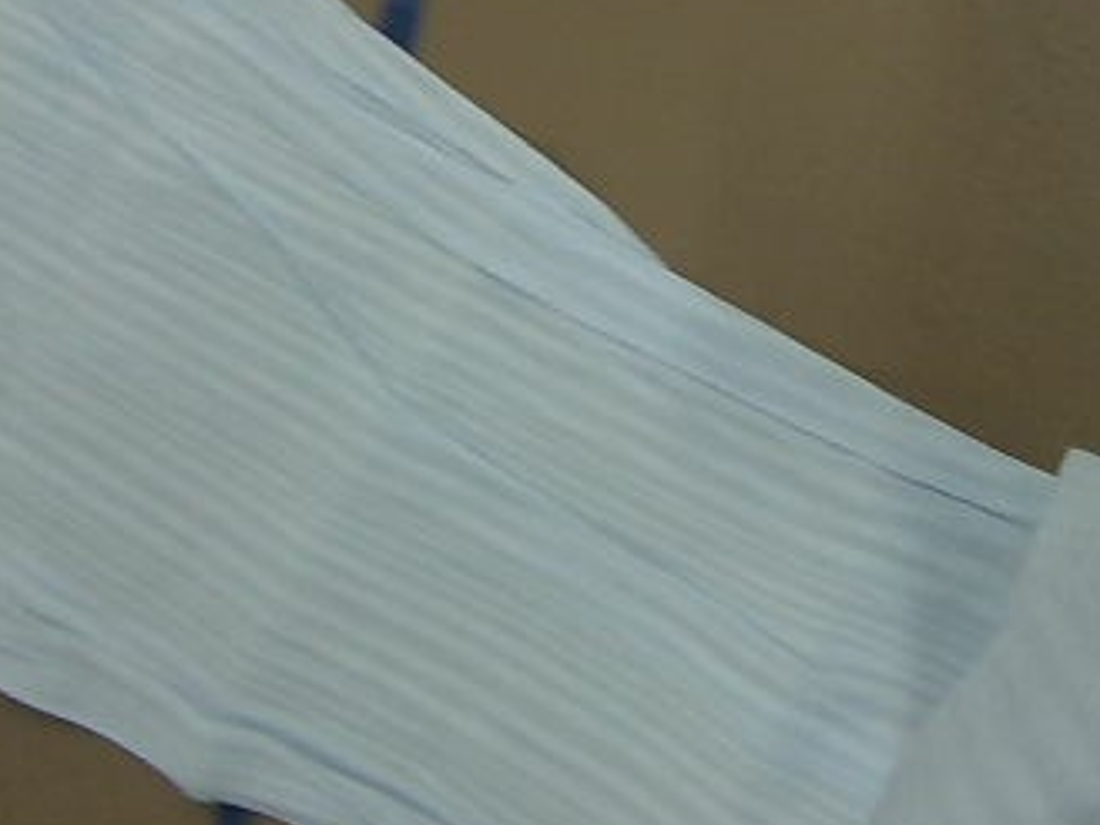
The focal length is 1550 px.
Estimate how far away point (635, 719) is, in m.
0.285
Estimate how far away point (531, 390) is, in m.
0.307
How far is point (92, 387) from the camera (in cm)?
33.6
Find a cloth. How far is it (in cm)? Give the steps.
Position in the image: (176, 357)
Opposite edges: (91, 725), (486, 118)
Span in the image = √((486 - 91)² + (725 - 118)²) = 724 px
Actual span ≈ 15.0 cm
Distance from the camera = focal length · actual span / span in the image = 1550 · 15.0 / 724 = 32.1 cm
